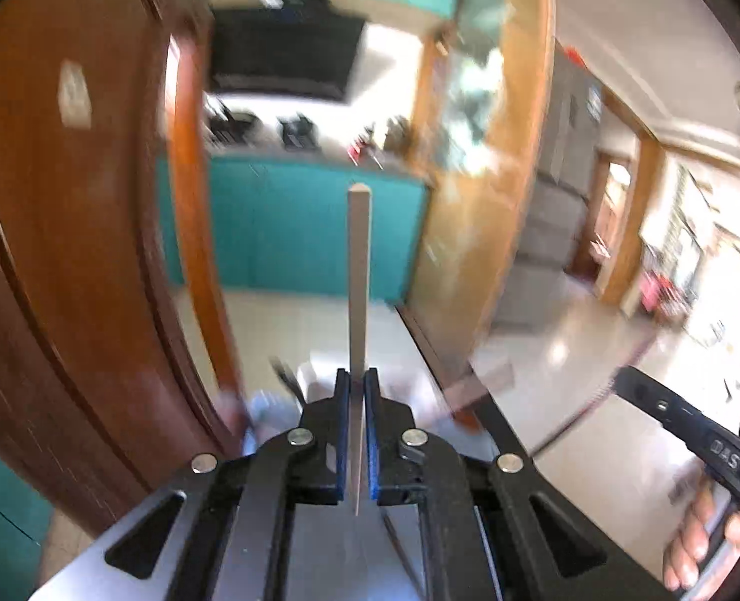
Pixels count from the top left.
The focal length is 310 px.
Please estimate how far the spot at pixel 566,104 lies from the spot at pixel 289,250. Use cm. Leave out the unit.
177.9
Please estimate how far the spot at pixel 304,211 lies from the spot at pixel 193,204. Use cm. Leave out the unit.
124.6
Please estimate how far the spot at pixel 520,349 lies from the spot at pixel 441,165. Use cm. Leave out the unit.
113.8
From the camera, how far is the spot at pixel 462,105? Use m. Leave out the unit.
1.206
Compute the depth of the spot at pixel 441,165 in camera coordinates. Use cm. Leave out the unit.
141.9
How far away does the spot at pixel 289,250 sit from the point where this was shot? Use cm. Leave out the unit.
150.6
